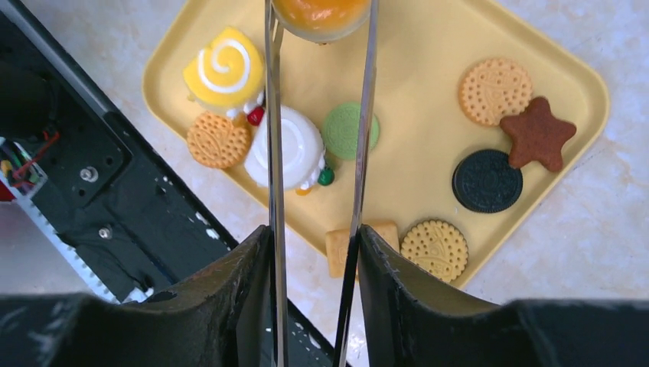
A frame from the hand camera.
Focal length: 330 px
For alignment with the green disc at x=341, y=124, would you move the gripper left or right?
right
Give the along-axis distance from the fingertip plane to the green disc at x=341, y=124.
0.117 m
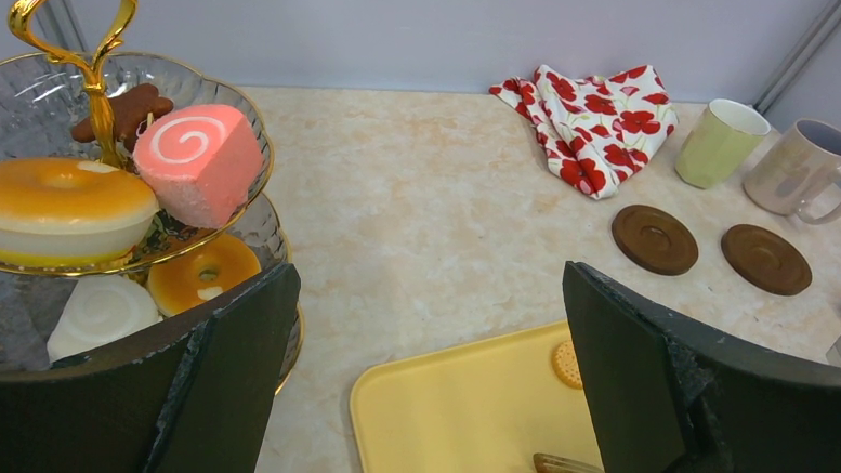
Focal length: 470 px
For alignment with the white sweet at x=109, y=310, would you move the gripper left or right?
left
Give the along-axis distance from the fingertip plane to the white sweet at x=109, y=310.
0.047 m
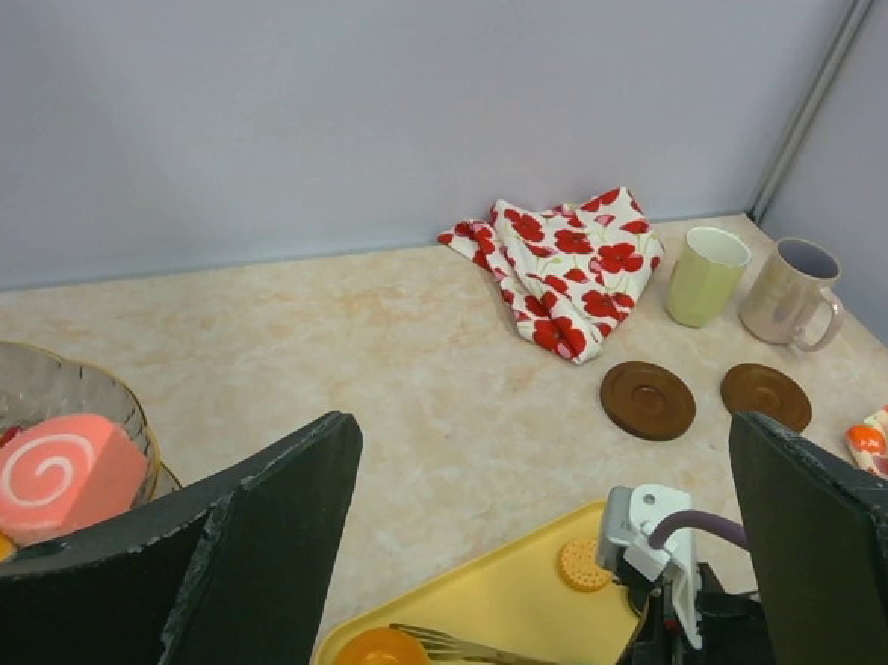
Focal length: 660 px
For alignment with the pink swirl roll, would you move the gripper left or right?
left
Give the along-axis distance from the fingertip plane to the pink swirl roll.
0.052 m
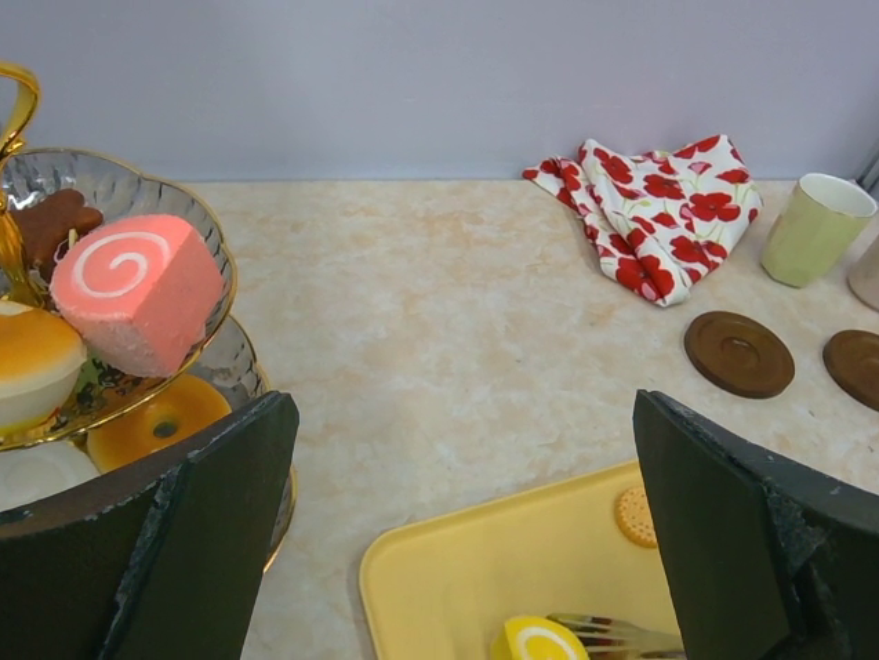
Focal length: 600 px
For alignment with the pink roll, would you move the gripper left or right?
left
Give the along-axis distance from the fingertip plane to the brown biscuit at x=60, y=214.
0.115 m
